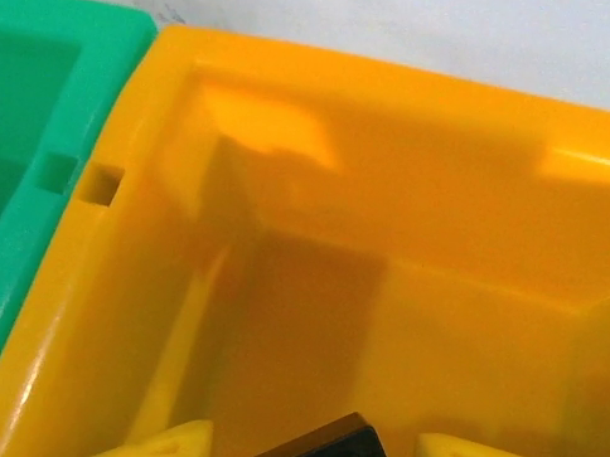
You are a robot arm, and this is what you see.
**Need the closer of point column 272, row 282 and point column 538, row 222 to the camera.**
point column 538, row 222

**dist point column 272, row 282 to point column 358, row 288? A rough figure will do.**
26mm

**Guess how far point column 421, row 400 is from the lens. A rough figure will do.**
136mm

**How far apart are point column 538, row 222 and point column 390, row 1 in real space, point to point? A rough figure will do.**
118mm

**Point column 62, row 390 is less than 140mm from camera, true?**
yes

**Along the viewing direction, how far away is point column 156, row 185? A rough figure will do.**
90mm

**Point column 390, row 1: more than 94mm from the lens or not?**
yes

**Report the depth value at point column 358, row 288. A rough figure will do.**
148mm

